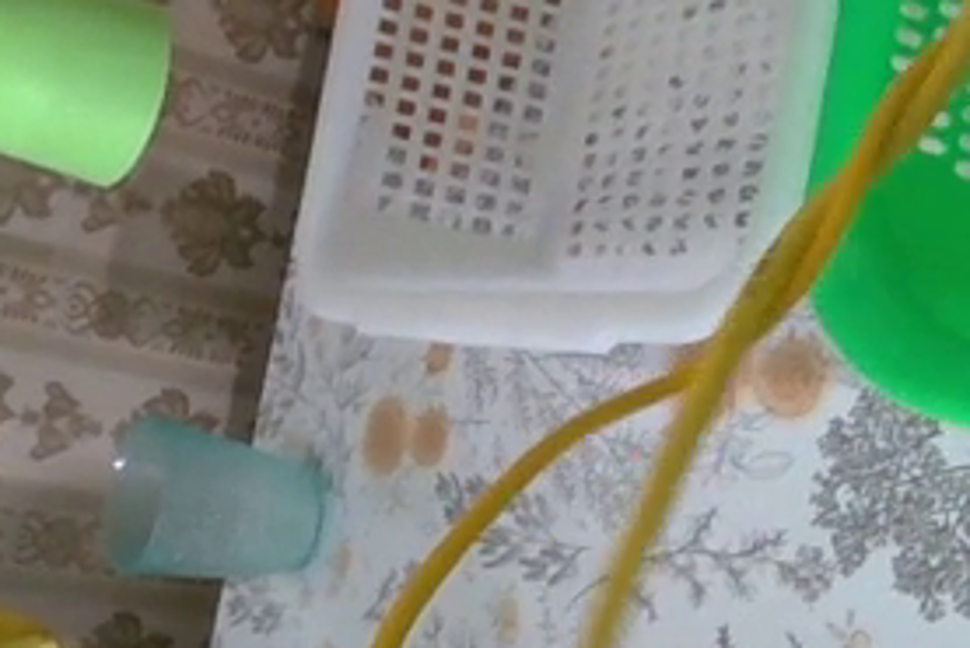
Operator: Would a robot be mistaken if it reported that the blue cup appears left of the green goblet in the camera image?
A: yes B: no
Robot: A
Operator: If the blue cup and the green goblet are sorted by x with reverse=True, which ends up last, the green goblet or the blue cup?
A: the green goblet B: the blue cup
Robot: A
